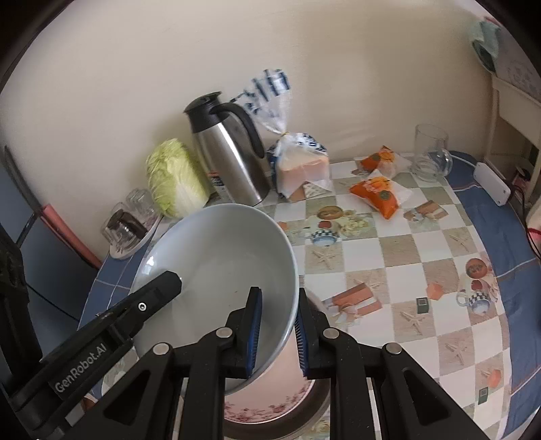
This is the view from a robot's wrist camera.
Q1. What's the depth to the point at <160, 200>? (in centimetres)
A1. 45.5

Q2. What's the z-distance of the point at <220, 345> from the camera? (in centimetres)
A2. 7.0

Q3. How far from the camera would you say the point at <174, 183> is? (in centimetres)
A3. 43.2

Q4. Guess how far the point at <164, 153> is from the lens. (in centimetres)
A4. 39.7

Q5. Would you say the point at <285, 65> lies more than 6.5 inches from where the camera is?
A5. yes

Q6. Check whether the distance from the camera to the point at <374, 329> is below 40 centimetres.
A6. yes

